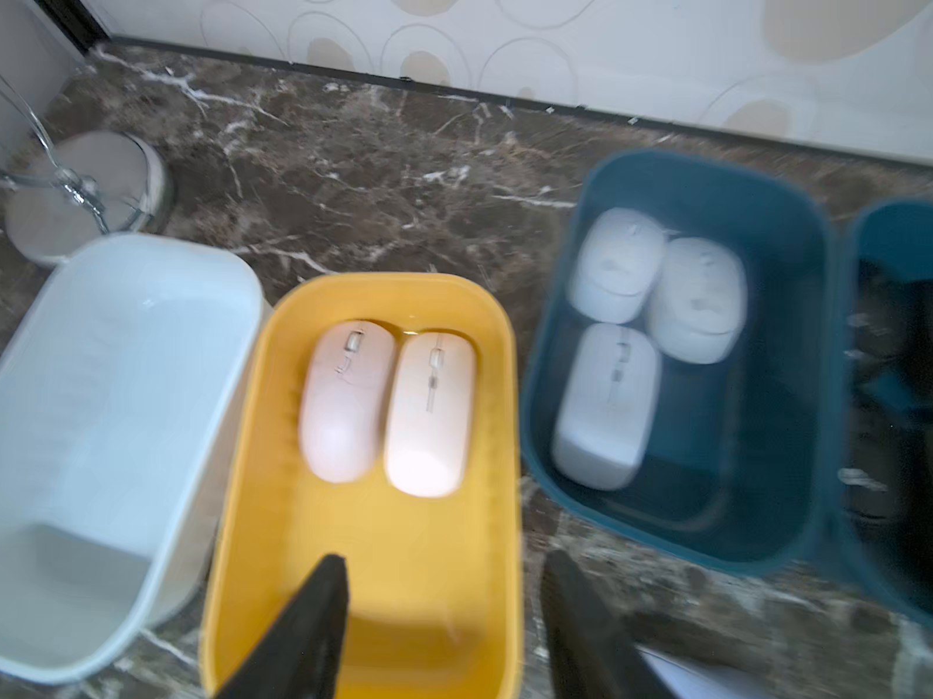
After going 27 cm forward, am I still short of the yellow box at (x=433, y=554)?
no
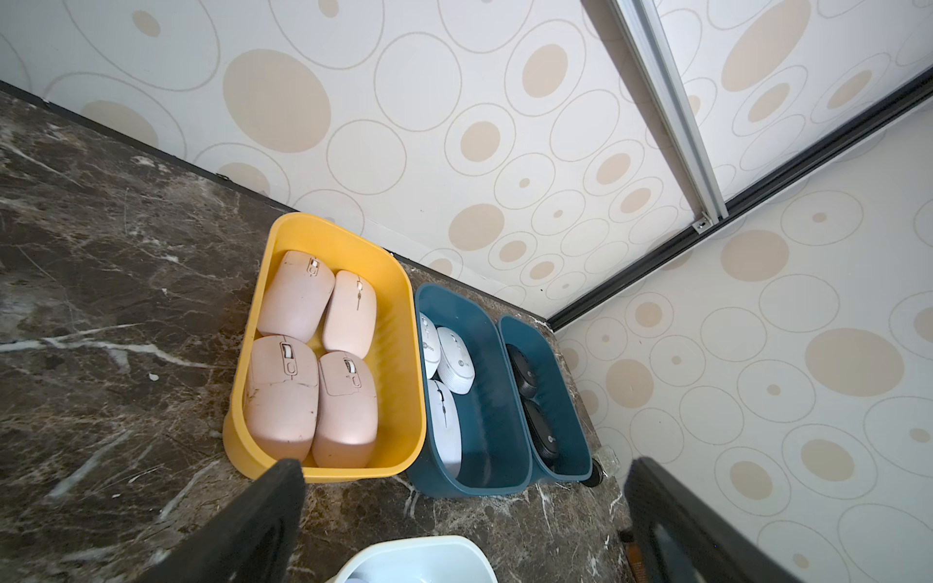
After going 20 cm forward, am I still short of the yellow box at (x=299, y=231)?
yes
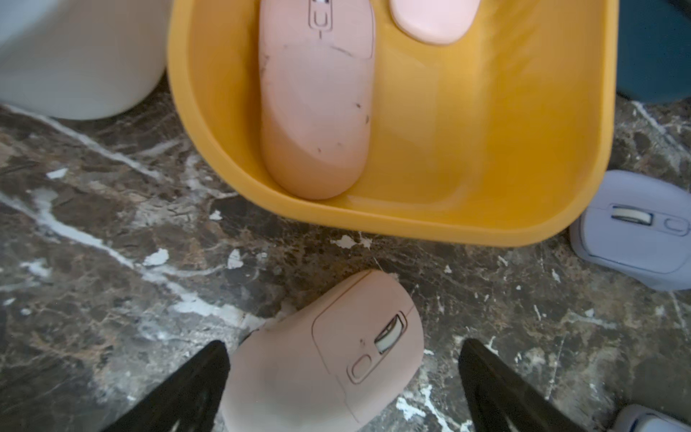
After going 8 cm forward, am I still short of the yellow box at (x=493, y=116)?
yes
